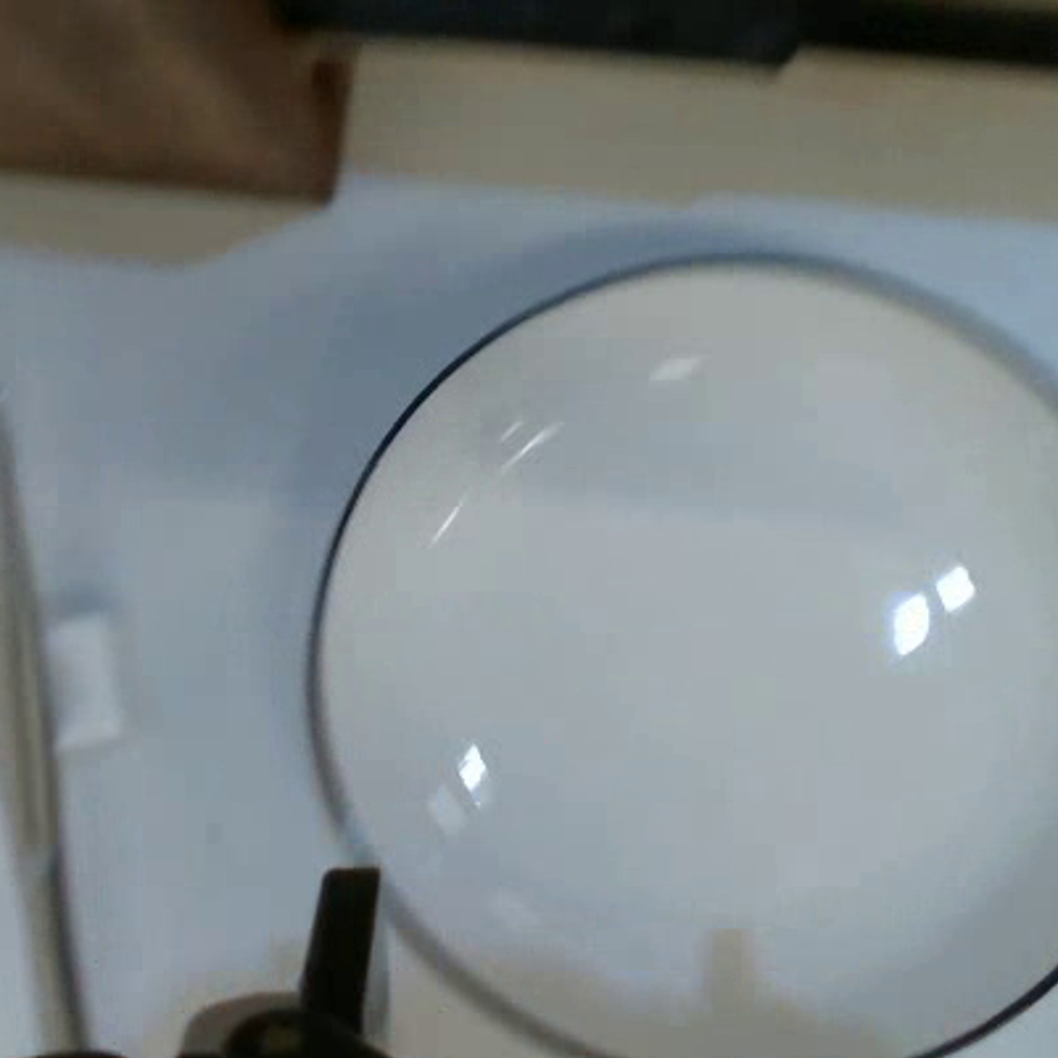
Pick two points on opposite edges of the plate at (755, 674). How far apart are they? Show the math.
Actual size ≈ 19.0 cm
Edges: (515, 1019), (978, 325)
Apparent size = √((978 − 515)² + (1019 − 325)²) = 834 px
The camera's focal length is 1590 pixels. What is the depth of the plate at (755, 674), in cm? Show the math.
Distance from the camera = focal length × actual size / apparent size = 1590 × 19.0 / 834 = 36.2 cm
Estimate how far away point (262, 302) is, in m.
0.393
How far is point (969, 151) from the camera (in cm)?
37.3
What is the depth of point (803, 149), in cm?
37.8
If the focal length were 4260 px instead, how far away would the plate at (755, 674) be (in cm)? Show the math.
Distance from the camera = focal length × actual size / apparent size = 4260 × 19.0 / 834 = 97.1 cm
